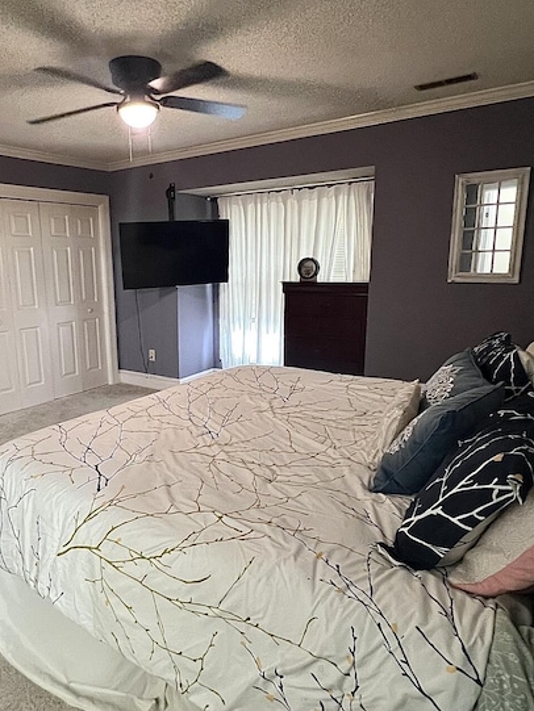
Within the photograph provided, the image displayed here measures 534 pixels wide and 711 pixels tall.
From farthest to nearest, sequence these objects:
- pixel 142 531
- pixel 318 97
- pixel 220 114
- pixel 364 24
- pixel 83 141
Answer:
pixel 83 141
pixel 318 97
pixel 220 114
pixel 364 24
pixel 142 531

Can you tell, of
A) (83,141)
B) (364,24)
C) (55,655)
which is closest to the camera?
(55,655)

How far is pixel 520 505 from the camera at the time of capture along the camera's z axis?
1.17 meters

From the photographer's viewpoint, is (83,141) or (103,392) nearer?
(83,141)

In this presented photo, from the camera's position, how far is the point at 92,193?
4.78 m

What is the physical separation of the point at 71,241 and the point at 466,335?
376 cm

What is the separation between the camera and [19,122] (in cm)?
329

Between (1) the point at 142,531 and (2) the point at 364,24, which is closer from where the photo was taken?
(1) the point at 142,531

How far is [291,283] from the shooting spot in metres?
4.42

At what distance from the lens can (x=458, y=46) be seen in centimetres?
251

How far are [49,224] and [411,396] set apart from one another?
12.8 ft

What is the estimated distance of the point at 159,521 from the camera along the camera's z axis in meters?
1.34

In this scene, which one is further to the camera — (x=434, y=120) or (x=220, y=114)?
(x=434, y=120)

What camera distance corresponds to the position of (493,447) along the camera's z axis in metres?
1.25

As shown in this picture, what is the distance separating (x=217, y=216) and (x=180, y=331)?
4.51 ft

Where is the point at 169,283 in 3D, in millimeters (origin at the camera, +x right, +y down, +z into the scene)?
(-969, -699, 4446)

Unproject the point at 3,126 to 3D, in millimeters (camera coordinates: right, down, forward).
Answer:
(-2037, -1762, 3371)

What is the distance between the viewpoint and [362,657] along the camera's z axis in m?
1.06

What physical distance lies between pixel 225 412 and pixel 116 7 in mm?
1824

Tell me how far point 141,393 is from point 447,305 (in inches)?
123

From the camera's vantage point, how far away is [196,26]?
2094 millimetres

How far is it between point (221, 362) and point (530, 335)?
3.17m

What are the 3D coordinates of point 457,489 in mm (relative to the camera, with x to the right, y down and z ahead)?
(448, 324, 1207)
